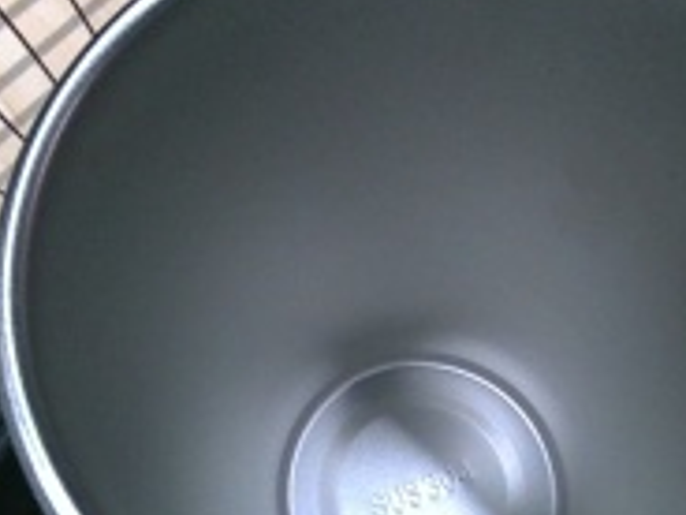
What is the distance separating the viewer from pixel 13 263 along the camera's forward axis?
0.207 feet

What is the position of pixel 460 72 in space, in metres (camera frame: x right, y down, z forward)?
(0.013, -0.020, 0.090)

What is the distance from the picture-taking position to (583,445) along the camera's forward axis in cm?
11.4

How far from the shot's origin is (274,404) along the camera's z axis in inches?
4.63

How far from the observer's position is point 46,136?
6.9cm

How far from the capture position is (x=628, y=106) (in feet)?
0.280

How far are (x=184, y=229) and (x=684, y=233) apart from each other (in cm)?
5.5

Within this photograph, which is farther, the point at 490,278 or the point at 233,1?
the point at 490,278

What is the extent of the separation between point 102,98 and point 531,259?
0.061m

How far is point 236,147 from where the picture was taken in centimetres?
8.9

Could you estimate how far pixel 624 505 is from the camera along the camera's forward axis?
0.319ft

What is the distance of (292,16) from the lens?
3.25 inches

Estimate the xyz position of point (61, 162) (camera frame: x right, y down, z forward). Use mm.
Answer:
(-24, -8, 69)

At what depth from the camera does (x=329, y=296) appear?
0.381ft

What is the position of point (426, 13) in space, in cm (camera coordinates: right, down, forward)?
(0.9, -2.6, 8.5)

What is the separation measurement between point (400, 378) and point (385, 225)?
3.8 centimetres

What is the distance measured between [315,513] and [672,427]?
5.7 cm

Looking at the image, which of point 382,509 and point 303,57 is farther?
point 382,509

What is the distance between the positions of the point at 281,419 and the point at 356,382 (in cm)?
1.8

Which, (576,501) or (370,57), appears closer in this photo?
(370,57)

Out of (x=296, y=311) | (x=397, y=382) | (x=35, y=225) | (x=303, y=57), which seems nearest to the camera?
(x=35, y=225)

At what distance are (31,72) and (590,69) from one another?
0.583 ft

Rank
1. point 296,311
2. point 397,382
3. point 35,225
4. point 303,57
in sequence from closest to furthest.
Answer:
point 35,225, point 303,57, point 296,311, point 397,382
